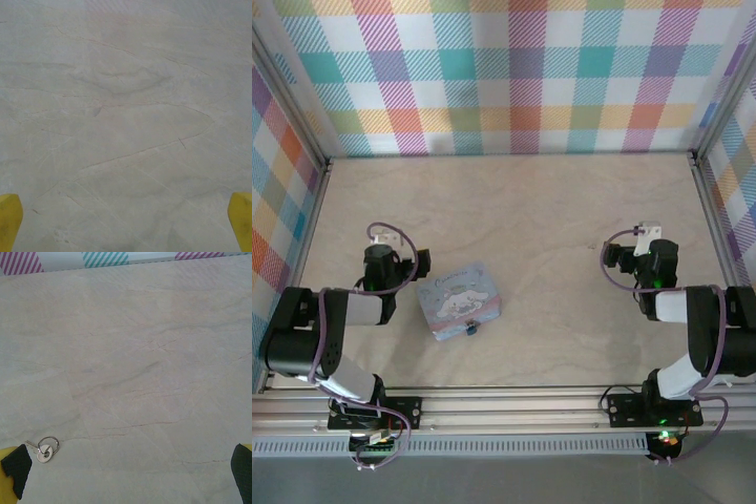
Distance from camera to the table near (170, 356): does it exceed 10 cm? yes
I need to know: is the key near (44, 453) over 30 cm from the camera? no
Looking at this photo, what's the depth of pixel (160, 402) (centimeters)? roughly 18.8 cm
If I'm looking through this camera, how far away is pixel (93, 465) (centimeters)? roughly 15.9 cm
Along the viewing direction, how far away is pixel (88, 288) (centimeters)? roughly 33.6 cm
If you stretched a string from the table near (170, 356) straight to the key near (44, 453), how long would it be (centimeters)? roughly 15.3 cm
What distance is pixel (187, 360) from the camera at (centimeters)? roughly 21.6 cm
Can you measure pixel (187, 360) to pixel (88, 288) (centimeters)? roughly 21.5 cm
